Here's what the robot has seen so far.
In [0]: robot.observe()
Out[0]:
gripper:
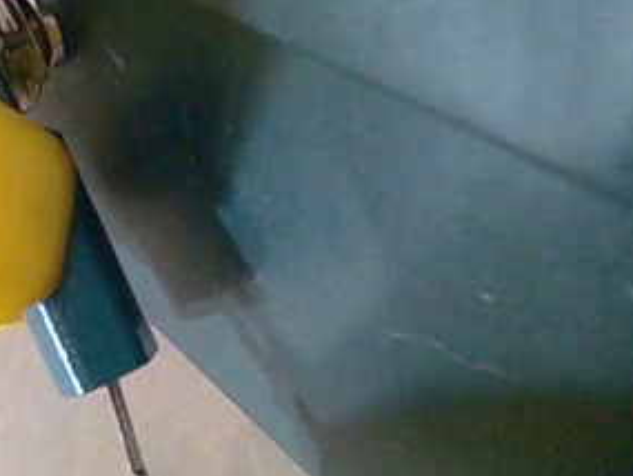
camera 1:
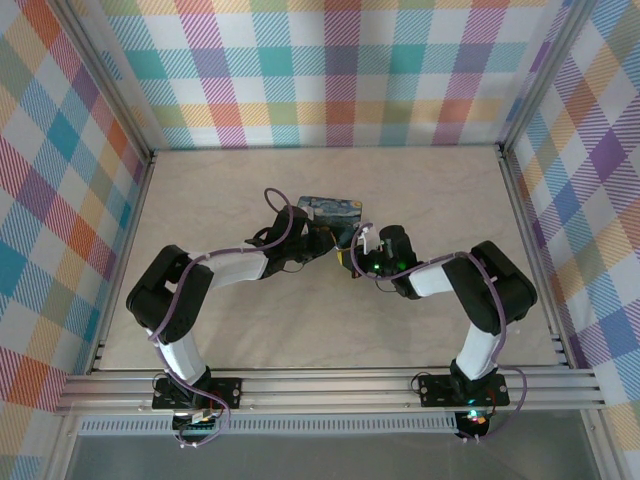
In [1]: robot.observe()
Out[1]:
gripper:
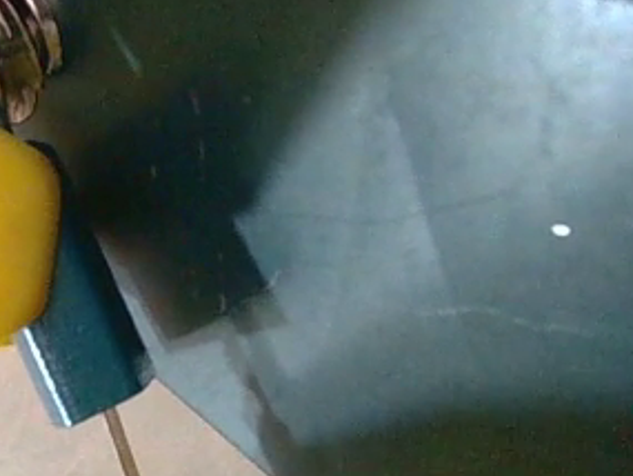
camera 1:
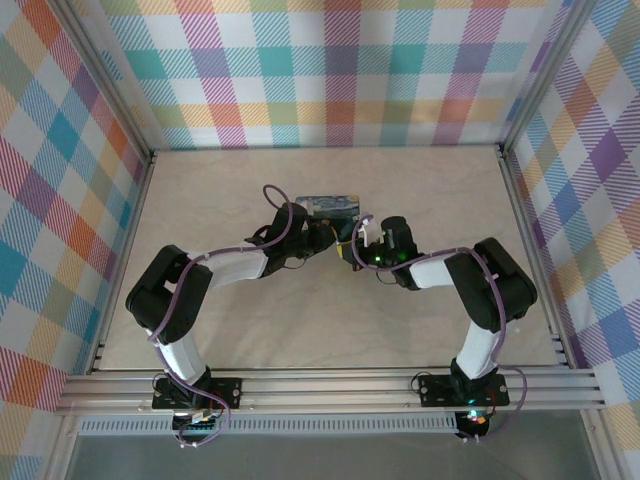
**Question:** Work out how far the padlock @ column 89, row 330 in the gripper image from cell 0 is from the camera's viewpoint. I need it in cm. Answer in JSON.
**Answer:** {"estimate_cm": 7.9}

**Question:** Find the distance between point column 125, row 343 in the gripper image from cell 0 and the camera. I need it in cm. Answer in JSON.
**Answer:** {"estimate_cm": 8.0}

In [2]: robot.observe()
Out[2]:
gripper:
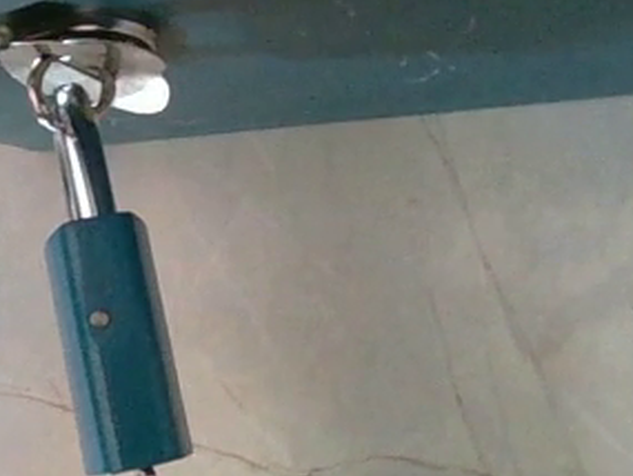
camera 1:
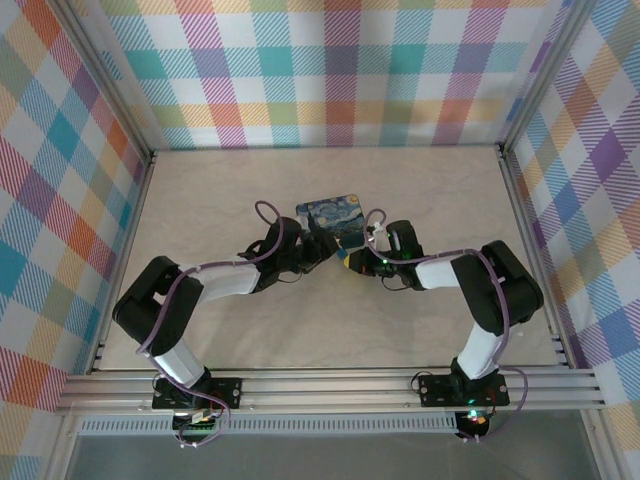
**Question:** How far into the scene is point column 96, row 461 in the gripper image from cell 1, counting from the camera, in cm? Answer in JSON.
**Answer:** {"estimate_cm": 17.1}

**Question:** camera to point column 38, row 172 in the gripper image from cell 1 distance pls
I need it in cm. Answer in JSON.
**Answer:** {"estimate_cm": 7.2}

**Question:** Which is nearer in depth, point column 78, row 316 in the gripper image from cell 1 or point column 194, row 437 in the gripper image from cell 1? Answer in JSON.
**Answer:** {"estimate": "point column 78, row 316 in the gripper image from cell 1"}

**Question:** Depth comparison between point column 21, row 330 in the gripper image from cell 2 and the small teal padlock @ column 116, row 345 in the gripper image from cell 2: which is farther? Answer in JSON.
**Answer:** {"estimate": "point column 21, row 330 in the gripper image from cell 2"}

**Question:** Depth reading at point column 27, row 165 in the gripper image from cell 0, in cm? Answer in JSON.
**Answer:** {"estimate_cm": 7.3}

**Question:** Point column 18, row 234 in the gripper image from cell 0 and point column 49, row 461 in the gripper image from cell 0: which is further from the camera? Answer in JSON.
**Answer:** {"estimate": "point column 49, row 461 in the gripper image from cell 0"}

